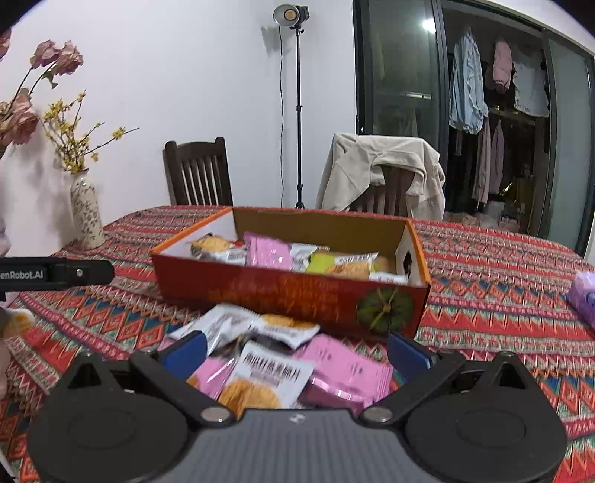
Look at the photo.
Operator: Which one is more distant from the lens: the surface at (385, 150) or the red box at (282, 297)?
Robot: The surface at (385, 150).
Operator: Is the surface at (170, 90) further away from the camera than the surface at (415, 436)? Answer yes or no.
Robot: Yes.
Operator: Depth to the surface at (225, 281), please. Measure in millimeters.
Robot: ~294 millimeters.
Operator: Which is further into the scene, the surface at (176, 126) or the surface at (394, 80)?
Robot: The surface at (394, 80).
